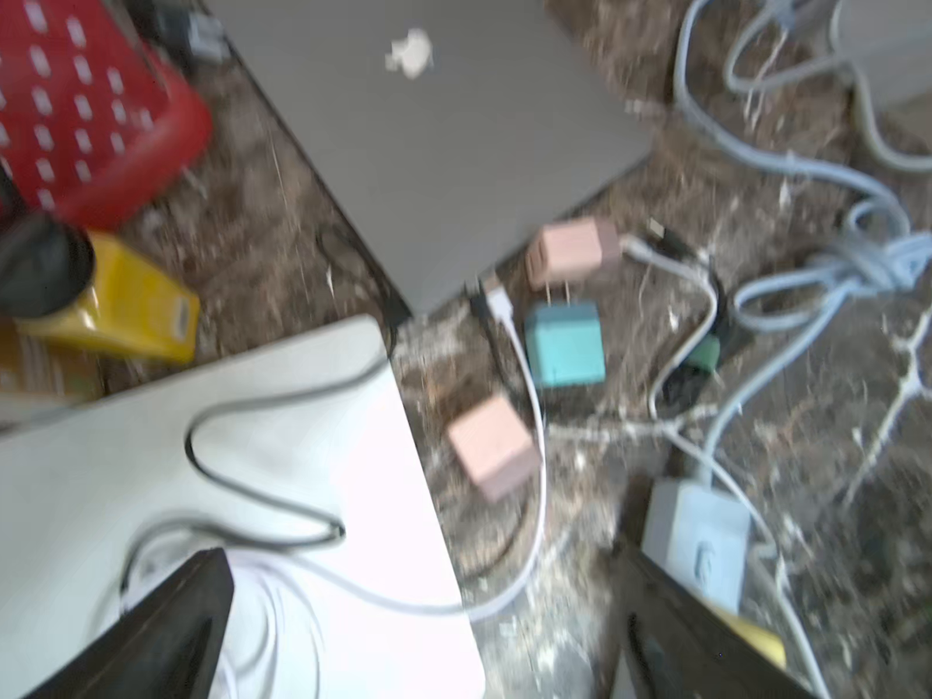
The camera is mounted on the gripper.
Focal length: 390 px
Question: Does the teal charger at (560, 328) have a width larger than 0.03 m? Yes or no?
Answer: yes

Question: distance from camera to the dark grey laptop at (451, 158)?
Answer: 27.1 cm

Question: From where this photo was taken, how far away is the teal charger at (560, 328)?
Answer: 23.9 cm

